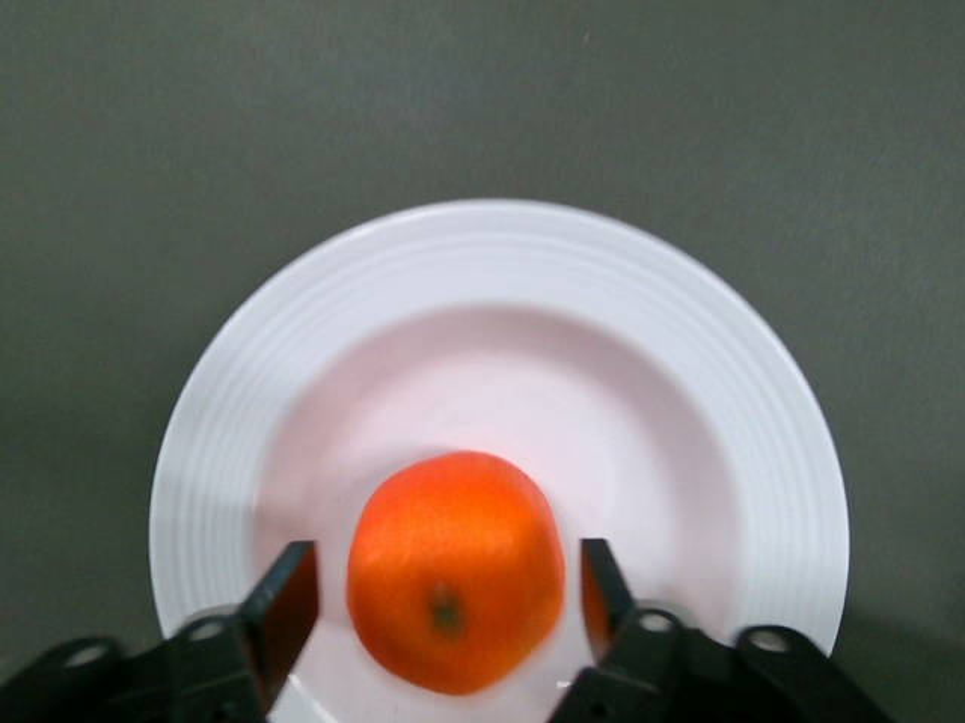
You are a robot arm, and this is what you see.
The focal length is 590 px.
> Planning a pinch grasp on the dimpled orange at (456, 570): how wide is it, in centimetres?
6.1 cm
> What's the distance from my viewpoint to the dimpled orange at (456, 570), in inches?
5.8 in
